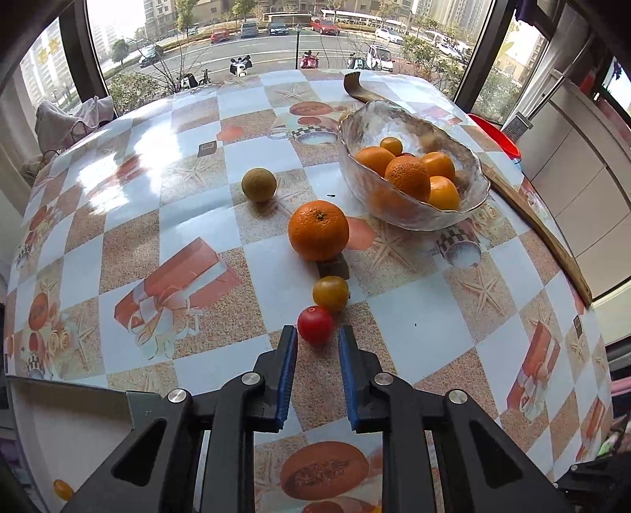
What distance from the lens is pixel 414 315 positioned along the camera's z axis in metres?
0.153

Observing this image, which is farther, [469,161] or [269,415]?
[469,161]

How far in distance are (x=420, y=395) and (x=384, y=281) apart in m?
0.097

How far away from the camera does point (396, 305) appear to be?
0.155 m

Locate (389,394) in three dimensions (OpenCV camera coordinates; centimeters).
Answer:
(2.4, 4.1, 7.1)

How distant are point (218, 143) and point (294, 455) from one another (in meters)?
0.273

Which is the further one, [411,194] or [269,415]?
[411,194]

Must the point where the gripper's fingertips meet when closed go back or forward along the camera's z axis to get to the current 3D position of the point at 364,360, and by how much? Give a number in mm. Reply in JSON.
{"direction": "back", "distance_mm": 38}

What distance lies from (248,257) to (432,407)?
0.457 ft

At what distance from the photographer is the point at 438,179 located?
0.165 m

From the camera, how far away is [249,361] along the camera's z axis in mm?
133

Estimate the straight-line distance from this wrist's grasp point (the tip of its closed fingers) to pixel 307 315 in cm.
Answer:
1.1

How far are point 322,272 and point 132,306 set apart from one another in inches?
5.54

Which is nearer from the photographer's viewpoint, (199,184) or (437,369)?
(437,369)

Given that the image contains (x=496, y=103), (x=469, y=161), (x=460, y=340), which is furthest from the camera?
(x=496, y=103)

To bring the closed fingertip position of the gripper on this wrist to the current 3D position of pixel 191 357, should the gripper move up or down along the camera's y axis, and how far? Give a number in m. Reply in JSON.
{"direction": "down", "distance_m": 0.020}

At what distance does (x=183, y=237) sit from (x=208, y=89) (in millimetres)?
261

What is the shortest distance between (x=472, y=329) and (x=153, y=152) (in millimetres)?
353

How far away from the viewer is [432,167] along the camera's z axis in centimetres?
17.6

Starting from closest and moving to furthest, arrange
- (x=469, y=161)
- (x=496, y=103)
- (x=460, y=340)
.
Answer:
(x=460, y=340), (x=469, y=161), (x=496, y=103)

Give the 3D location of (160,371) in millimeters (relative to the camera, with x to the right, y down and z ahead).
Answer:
(-101, 65, 122)

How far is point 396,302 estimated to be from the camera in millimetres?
156

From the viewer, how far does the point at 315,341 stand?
0.133 metres

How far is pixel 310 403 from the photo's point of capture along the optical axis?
125 mm

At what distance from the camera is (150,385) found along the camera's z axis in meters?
0.117

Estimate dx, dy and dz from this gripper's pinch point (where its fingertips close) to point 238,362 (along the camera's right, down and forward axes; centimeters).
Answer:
(-4.7, 2.0, 0.2)

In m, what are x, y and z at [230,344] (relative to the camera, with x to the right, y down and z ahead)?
(-0.053, 0.045, 0.136)
